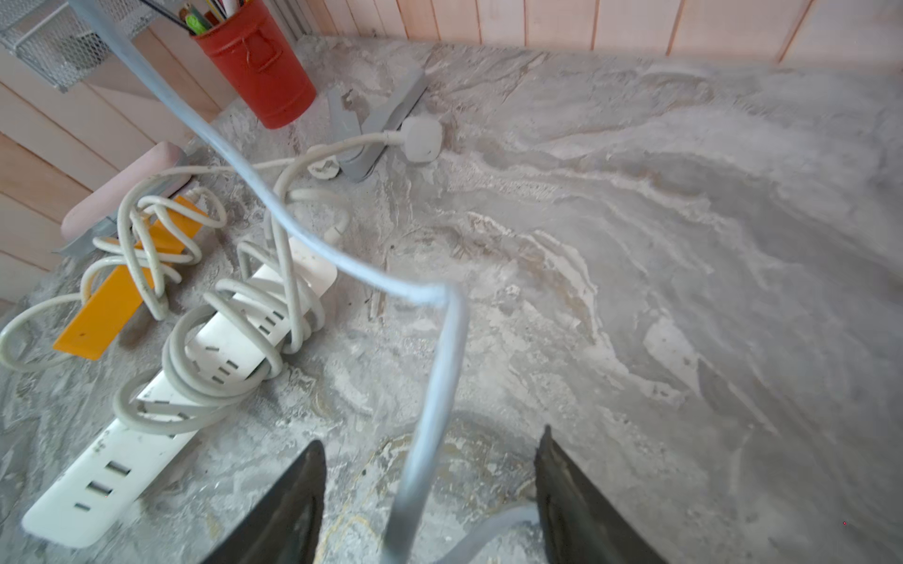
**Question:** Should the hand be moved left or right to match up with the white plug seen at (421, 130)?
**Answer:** Left

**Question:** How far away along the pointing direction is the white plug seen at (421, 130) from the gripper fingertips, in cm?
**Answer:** 24.1 centimeters

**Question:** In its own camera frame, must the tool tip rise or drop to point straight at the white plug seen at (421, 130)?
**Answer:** Up

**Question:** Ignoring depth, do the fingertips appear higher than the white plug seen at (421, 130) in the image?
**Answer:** No

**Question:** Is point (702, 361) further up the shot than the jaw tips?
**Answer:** Yes

